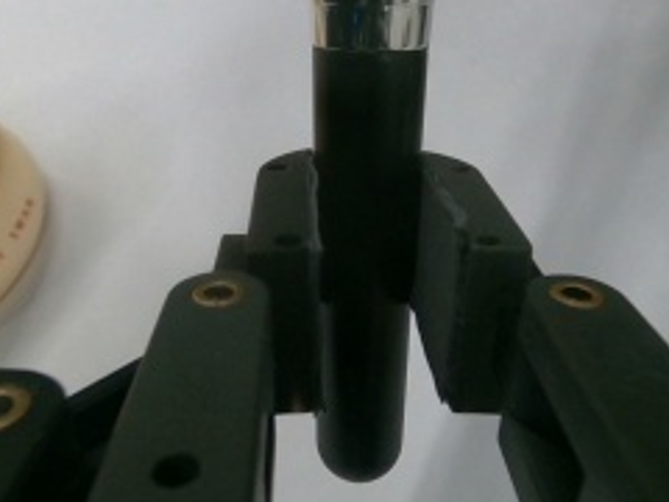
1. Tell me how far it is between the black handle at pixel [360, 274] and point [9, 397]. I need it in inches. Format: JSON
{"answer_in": 2.3}
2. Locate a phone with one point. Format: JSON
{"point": null}
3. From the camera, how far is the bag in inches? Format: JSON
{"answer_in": null}
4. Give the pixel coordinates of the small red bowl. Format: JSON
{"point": null}
